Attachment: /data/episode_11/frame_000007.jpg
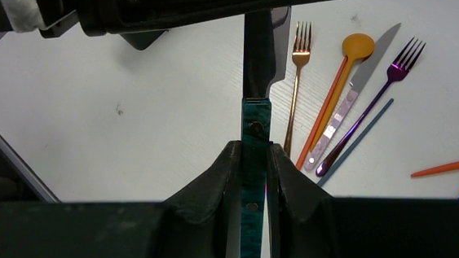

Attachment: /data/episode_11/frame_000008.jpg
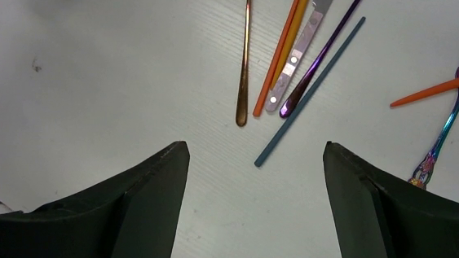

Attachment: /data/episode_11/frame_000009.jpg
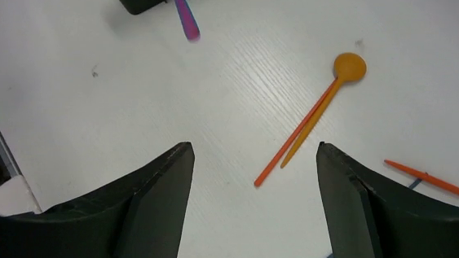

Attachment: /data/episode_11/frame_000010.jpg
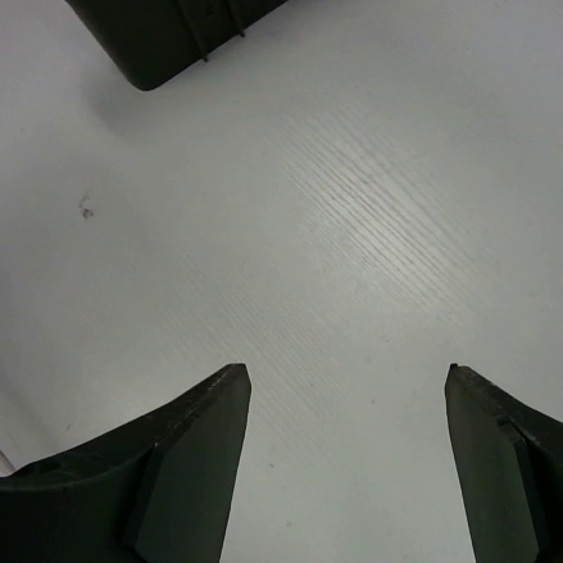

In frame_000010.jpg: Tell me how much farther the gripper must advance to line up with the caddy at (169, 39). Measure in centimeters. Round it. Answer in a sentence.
I'd say 27 cm.
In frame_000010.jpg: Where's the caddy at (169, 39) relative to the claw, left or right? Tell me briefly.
Left for the caddy at (169, 39).
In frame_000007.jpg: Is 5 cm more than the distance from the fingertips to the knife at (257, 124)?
Yes.
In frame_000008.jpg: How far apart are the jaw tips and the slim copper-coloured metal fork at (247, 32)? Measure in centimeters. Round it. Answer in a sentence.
The gap is 21 cm.
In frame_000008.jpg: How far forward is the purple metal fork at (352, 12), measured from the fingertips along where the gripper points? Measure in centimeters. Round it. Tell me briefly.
Looks like 21 cm.
